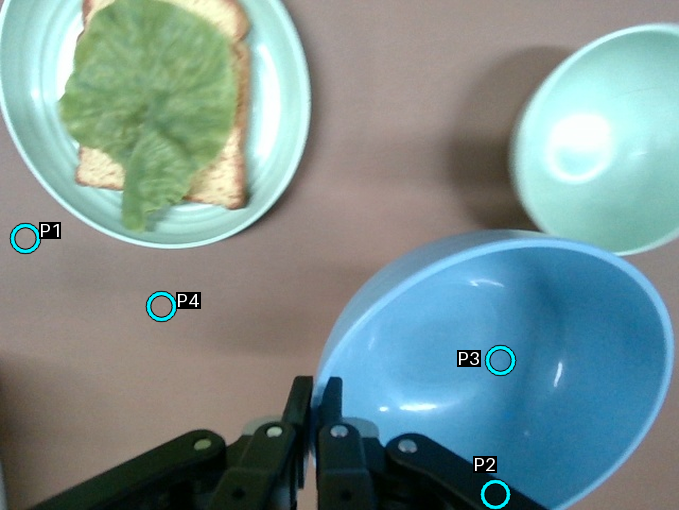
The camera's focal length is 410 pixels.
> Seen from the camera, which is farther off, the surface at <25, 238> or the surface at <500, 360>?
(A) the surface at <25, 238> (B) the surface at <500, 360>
A
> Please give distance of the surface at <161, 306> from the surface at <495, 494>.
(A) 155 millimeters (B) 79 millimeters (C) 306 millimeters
C
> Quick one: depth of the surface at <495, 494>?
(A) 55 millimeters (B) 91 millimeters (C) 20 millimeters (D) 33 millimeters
B
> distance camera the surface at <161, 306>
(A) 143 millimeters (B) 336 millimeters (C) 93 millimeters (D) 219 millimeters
B
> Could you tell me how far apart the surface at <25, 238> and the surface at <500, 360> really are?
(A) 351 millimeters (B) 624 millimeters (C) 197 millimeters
A
